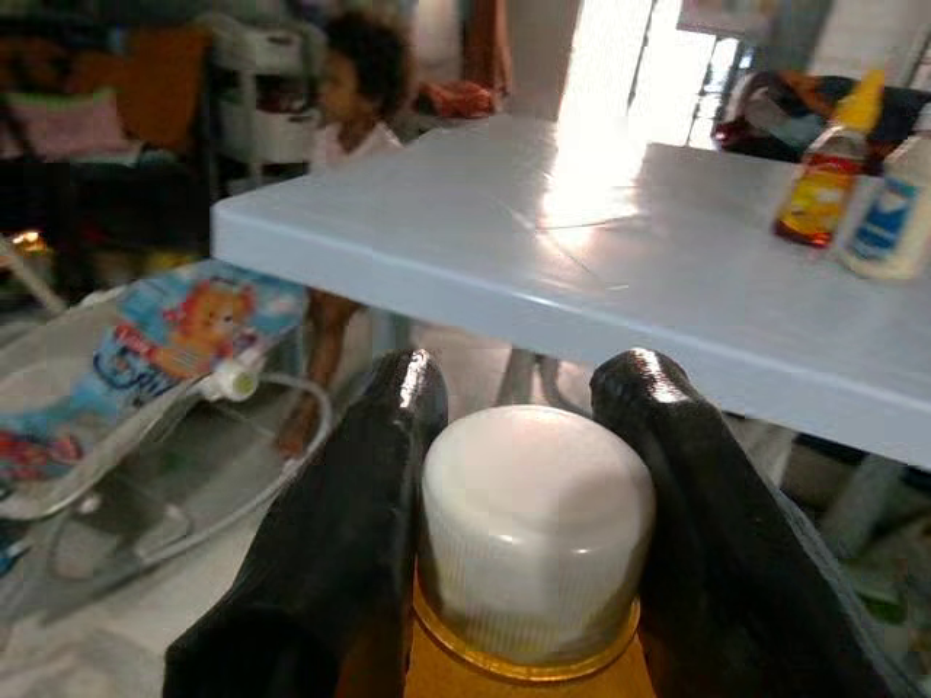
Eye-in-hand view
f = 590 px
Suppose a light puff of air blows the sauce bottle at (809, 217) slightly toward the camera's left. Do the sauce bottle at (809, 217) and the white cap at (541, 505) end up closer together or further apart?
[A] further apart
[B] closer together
B
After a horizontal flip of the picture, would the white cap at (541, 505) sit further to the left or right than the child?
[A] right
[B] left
B
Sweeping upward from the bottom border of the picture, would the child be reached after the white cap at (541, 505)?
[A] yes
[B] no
A
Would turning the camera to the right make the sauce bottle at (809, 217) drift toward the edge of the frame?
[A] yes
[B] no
B
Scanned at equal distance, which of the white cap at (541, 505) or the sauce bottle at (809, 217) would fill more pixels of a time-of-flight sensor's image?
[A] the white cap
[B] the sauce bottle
B
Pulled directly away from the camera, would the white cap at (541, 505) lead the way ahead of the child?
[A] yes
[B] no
B
